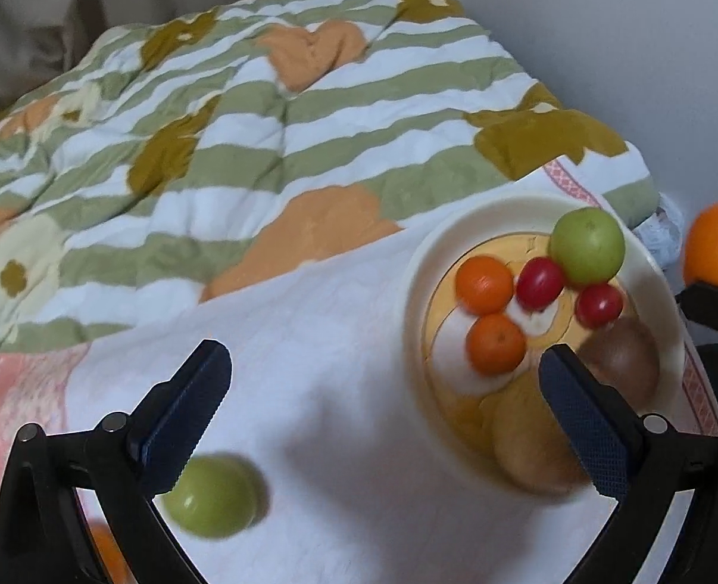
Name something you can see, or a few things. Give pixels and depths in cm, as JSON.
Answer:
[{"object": "white cloth", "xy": [342, 412], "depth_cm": 21.1}, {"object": "round green fruit", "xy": [210, 496], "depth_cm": 15.3}, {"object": "small orange mandarin", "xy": [484, 284], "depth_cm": 20.0}, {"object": "cream plate", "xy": [666, 316], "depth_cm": 18.8}]

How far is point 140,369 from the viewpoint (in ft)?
0.740

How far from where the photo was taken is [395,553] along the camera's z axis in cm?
17.6

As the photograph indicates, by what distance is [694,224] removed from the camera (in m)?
0.110

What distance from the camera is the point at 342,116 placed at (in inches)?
22.12

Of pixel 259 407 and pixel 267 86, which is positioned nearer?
pixel 259 407

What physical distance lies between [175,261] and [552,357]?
431mm

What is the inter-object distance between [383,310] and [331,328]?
0.113 feet

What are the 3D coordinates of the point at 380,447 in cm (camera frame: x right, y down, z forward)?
(1.1, 9.2, 20.2)

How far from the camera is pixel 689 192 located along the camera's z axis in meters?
0.458

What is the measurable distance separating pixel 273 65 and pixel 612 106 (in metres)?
0.687

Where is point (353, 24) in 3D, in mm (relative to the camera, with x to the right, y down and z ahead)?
(-20, -539, 603)

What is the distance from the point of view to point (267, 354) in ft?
0.742

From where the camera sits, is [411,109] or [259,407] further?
[411,109]

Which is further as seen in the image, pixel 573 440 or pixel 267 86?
pixel 267 86

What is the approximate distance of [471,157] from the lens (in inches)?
16.78

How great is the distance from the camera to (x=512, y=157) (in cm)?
41.0

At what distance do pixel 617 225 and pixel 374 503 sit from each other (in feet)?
0.742
